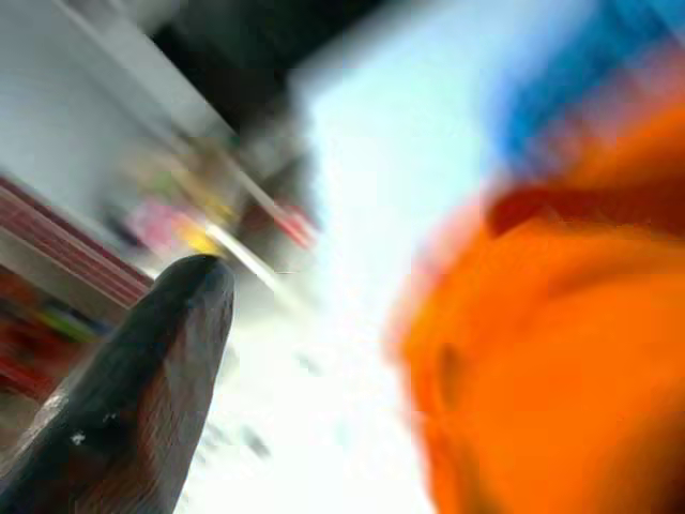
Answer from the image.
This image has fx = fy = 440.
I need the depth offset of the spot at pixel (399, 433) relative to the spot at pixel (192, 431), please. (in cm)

15.2 centimetres farther.

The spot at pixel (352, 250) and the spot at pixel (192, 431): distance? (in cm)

It's about 29.3 centimetres.

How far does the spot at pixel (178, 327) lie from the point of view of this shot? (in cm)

Somewhere near 7.0 centimetres.

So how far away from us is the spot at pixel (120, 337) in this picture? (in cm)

It's roughly 6.6 centimetres from the lens.

